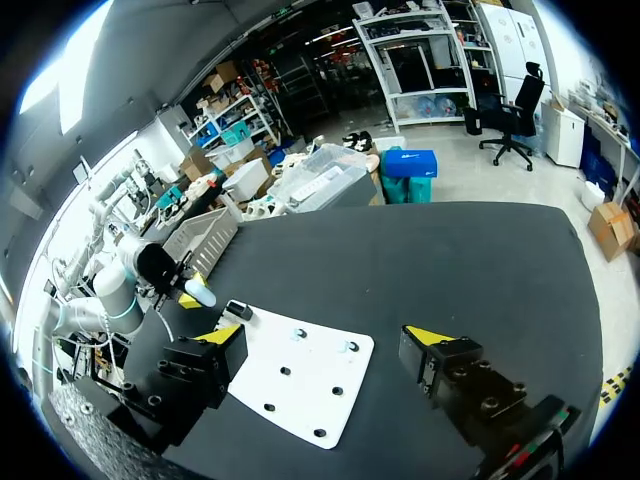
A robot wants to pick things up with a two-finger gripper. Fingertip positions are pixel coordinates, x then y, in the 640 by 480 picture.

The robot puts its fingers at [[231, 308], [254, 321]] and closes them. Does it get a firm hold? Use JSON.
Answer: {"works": true}

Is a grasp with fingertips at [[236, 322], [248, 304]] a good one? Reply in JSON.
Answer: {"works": true}

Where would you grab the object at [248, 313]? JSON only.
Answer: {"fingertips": [[237, 323], [247, 303]]}

